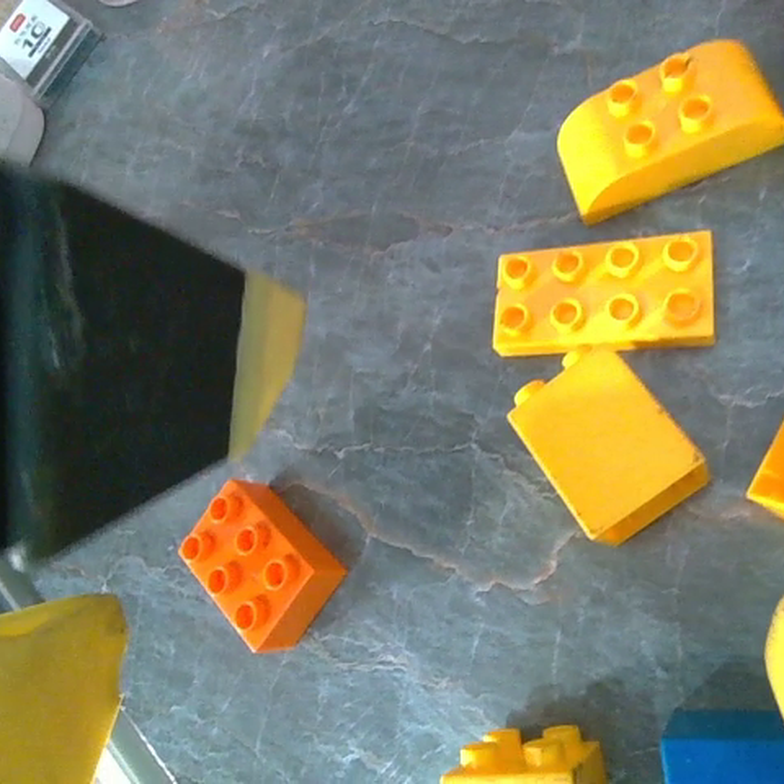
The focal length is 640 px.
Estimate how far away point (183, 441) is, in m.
0.109
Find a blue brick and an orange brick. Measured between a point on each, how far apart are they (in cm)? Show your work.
Blue brick: pixel (729, 750), depth ≈ 12.7 cm
Orange brick: pixel (262, 564), depth ≈ 19.9 cm
Difference in the image plane ≈ 11.5 cm
Depth difference = 19.9 - 12.7 = 7.2 cm
Distance = √(difference in the image plane² + depth difference²) = √(11.5² + 7.2²) = 13.6 cm
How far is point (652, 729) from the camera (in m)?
0.160
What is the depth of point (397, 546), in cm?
20.3
